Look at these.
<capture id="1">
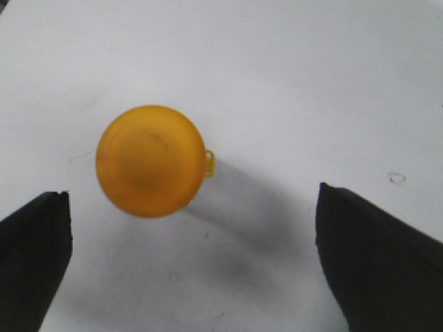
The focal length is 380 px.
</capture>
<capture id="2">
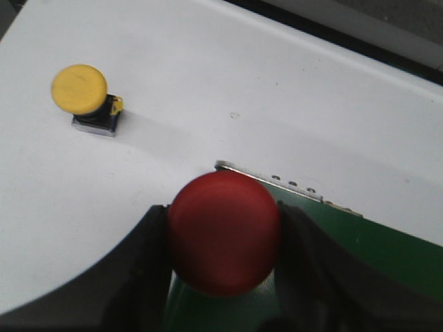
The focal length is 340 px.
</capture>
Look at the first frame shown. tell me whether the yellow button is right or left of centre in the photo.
left

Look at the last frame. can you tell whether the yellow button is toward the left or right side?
left

